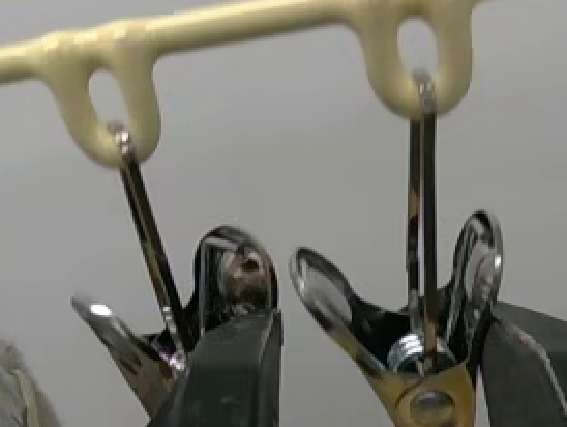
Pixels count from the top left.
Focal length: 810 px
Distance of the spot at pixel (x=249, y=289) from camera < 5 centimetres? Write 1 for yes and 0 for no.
0
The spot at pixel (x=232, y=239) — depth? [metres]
0.130
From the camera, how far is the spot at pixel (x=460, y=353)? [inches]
4.1
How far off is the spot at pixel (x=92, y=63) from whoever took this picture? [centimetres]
12.8
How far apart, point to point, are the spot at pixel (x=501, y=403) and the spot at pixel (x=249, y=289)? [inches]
1.9
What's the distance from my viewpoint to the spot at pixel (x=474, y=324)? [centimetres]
9.9
